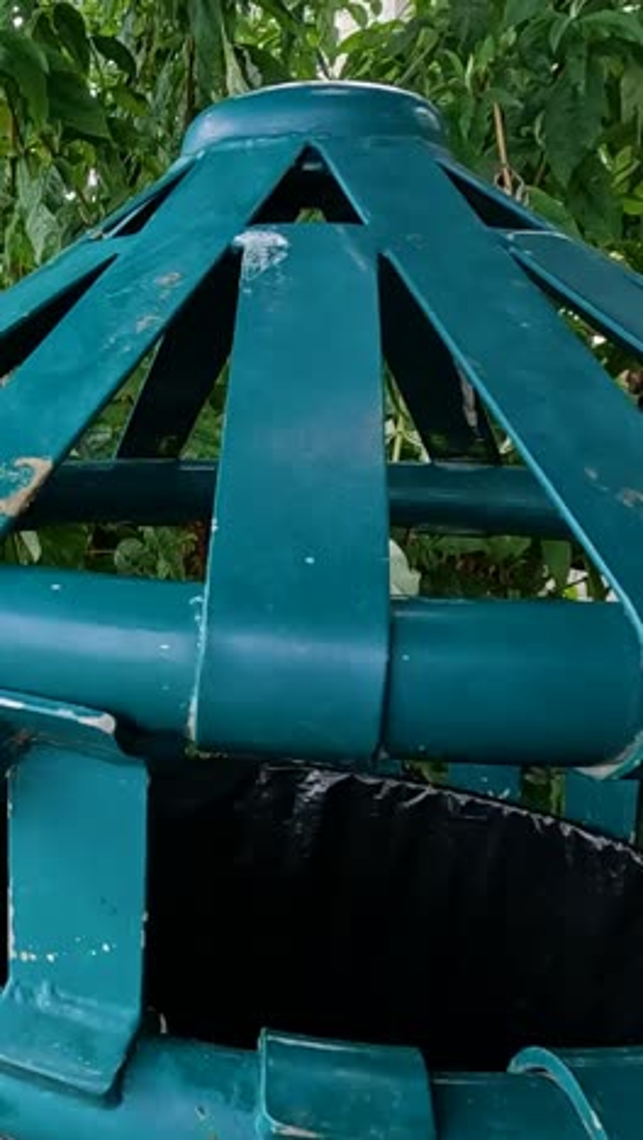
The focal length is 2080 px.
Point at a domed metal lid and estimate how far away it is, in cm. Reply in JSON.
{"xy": [315, 115], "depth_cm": 115.5}
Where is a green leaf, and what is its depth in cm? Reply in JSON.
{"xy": [571, 125], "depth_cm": 199.1}
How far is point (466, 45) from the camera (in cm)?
204.9
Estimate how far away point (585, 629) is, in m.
0.95
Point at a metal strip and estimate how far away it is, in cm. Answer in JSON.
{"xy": [298, 507], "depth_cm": 96.3}
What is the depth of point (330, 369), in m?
1.01
